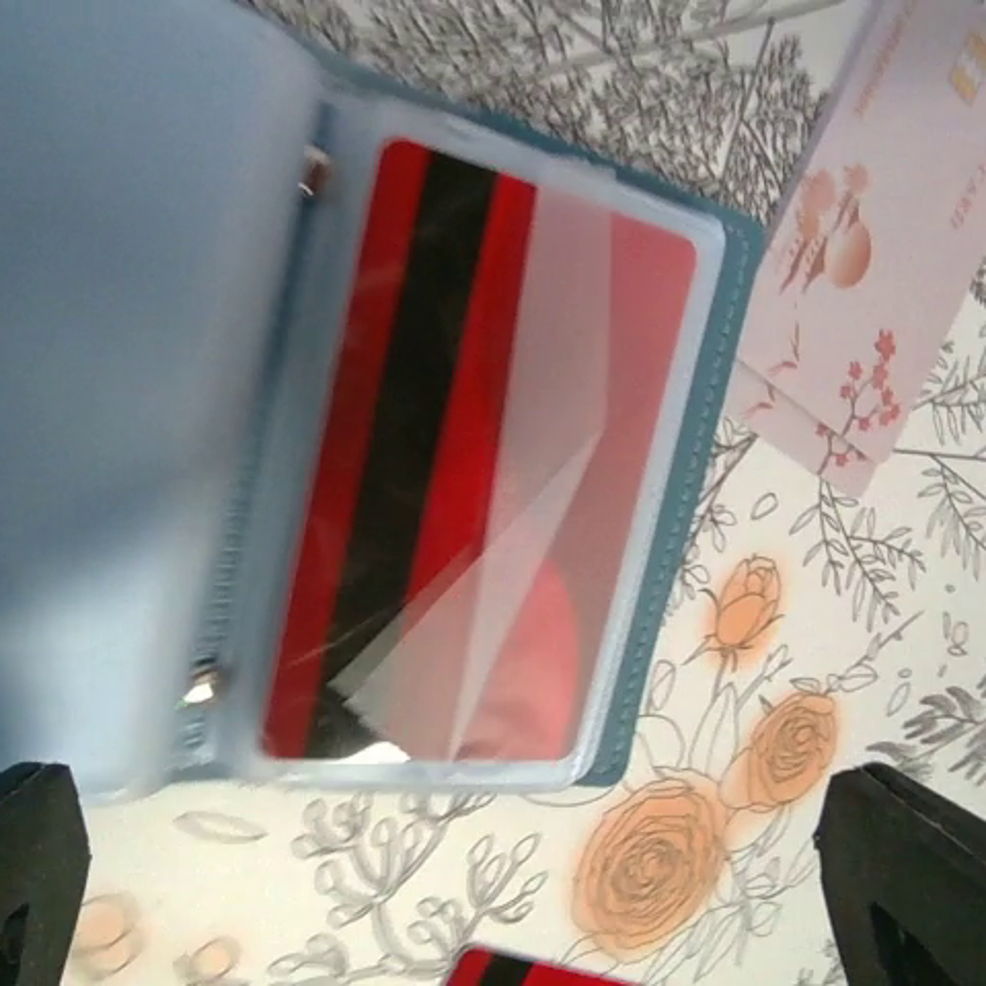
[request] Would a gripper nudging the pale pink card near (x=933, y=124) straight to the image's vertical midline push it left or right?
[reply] Left.
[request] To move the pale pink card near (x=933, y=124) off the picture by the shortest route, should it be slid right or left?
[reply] Right.
